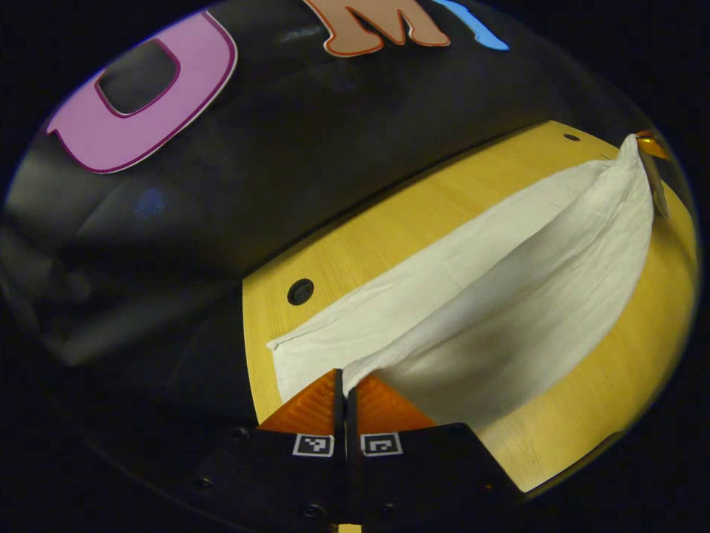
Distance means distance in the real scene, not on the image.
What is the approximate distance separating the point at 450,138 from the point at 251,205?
1.361 ft

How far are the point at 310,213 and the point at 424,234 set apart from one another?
8.11 inches

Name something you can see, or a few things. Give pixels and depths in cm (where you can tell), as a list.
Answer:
- white crinkled cloth trousers (501, 296)
- yellow wooden table (390, 229): 39.4 cm

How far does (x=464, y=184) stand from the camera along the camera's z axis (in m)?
0.394

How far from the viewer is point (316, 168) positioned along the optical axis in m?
0.350

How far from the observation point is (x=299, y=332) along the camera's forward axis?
1.072 ft

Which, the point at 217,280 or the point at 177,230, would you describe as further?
the point at 217,280

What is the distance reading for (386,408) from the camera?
8.9 cm

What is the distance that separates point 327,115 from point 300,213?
7.96 inches

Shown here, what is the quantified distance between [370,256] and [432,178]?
0.771ft

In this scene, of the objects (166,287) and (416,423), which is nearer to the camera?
(416,423)

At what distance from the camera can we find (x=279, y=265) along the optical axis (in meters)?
0.445

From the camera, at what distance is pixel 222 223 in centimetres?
34.5

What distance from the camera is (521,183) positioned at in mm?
340

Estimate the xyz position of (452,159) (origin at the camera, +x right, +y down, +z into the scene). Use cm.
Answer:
(21.7, -26.8, 44.3)

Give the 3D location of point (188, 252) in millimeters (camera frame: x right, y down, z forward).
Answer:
(-292, -30, 343)

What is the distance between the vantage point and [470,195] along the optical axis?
374mm

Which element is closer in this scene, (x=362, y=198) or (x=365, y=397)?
(x=365, y=397)
